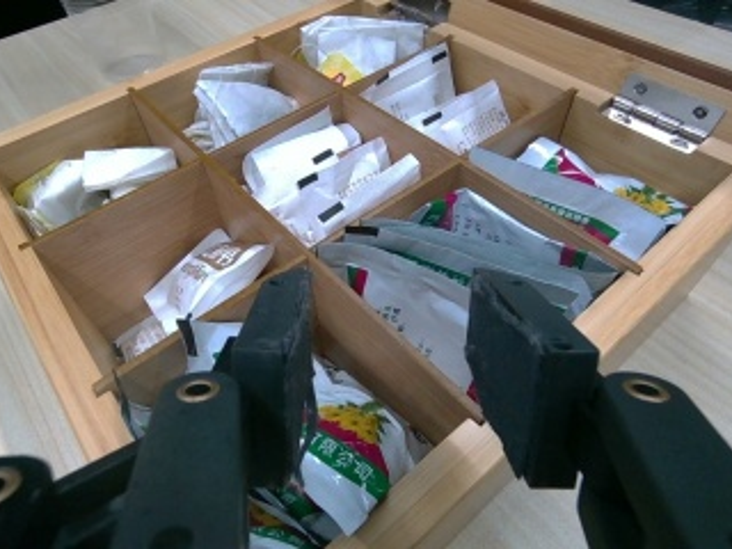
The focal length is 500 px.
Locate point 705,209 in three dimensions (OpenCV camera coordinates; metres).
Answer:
(0.111, -0.021, 0.166)

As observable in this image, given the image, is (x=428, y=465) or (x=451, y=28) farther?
(x=451, y=28)

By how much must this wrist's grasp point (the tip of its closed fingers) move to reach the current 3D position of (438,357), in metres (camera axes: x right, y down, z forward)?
(0.018, 0.019, 0.041)

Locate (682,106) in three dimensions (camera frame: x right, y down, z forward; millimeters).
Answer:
(122, -65, 196)

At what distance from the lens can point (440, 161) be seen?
188 mm

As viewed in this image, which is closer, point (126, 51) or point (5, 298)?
point (5, 298)

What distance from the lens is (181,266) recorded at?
0.202 m

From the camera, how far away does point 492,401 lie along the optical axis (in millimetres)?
85

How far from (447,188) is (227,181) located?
0.262 feet

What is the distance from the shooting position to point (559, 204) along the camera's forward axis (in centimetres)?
17.6

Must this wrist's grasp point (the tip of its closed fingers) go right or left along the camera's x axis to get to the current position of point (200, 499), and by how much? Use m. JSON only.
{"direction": "left", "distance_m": 0.019}

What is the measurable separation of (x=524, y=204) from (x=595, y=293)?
0.038 m

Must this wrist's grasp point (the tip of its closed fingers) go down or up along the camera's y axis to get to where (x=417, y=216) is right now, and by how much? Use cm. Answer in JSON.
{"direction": "up", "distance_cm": 2.6}

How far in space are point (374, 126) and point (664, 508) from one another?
0.186 metres

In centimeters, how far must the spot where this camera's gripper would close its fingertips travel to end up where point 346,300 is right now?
3.8

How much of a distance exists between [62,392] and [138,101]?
0.145m

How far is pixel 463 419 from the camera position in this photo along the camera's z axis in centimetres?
12.9

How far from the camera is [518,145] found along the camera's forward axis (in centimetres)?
20.3

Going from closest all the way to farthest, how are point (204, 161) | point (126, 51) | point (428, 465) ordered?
point (428, 465)
point (204, 161)
point (126, 51)

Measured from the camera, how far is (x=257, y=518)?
10.9 centimetres

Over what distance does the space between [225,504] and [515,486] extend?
165 mm

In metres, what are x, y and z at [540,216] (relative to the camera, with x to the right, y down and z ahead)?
(0.057, -0.019, 0.165)

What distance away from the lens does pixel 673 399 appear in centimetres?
6.5

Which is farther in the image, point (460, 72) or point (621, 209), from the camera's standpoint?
point (460, 72)

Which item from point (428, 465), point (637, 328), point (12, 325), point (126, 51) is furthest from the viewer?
point (126, 51)

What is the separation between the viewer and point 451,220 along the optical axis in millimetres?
173

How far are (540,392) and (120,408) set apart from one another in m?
0.106
